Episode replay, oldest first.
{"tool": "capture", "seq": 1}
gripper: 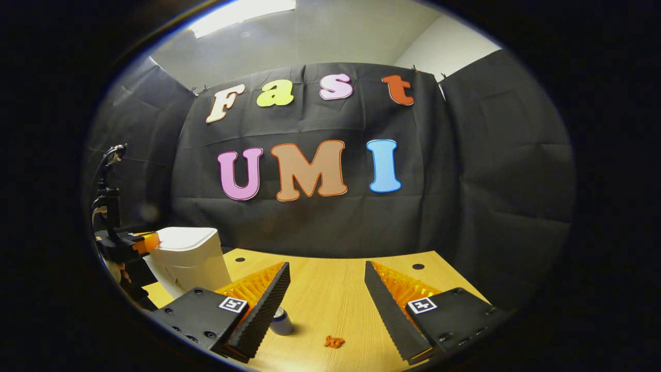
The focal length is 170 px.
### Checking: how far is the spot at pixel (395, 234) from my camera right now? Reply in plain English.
About 30.1 inches.

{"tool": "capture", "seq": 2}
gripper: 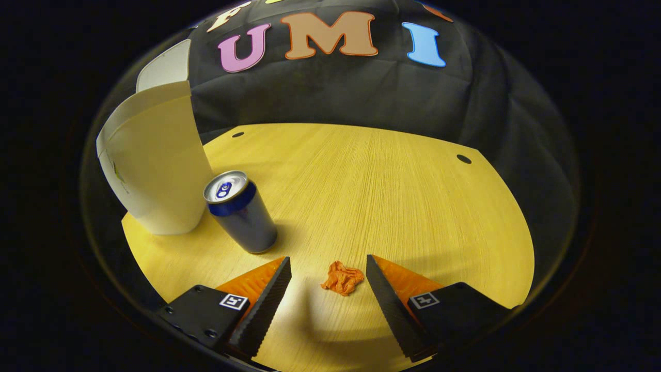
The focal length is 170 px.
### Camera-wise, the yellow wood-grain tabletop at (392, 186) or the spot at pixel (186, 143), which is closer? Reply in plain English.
Pretty sure it's the spot at pixel (186, 143).

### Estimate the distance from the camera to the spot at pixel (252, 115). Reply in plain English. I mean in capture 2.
Roughly 25.2 inches.

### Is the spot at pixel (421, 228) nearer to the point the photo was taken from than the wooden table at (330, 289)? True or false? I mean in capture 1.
False

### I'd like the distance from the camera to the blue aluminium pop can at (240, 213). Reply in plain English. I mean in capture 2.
The camera is 5.7 inches from the blue aluminium pop can at (240, 213).

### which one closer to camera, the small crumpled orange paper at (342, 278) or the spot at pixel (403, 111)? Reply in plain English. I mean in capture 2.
Closer: the small crumpled orange paper at (342, 278)

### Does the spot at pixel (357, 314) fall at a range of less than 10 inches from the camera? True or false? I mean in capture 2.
True

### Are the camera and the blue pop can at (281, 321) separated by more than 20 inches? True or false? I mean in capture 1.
False

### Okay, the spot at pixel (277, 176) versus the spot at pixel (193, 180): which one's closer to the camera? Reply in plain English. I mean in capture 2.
The spot at pixel (193, 180), by the look of it.

